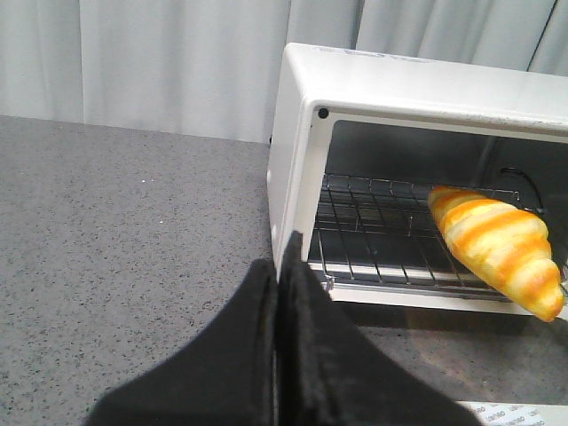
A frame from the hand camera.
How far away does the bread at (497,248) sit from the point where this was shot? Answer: Estimated at 34.9 centimetres.
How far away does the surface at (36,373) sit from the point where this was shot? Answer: Estimated at 31.4 centimetres.
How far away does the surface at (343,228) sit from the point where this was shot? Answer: Estimated at 47.1 centimetres.
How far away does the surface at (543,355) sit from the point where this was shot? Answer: Estimated at 39.5 centimetres.
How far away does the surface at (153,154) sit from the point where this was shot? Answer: Estimated at 65.3 centimetres.
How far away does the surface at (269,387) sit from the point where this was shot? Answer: Estimated at 7.2 centimetres.
